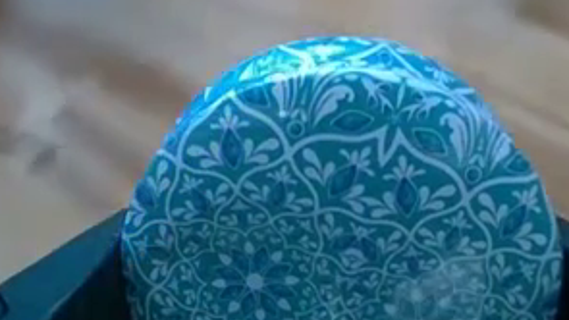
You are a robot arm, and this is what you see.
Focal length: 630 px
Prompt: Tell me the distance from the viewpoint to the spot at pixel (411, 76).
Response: 7.9 cm

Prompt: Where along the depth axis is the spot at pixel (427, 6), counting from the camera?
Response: 39.6 cm

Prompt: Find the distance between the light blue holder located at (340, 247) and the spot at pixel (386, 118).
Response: 1.8 cm

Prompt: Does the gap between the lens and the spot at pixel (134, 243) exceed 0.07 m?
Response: yes

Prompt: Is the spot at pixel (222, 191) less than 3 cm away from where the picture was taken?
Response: no

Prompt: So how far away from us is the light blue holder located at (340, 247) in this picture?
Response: 8.3 cm

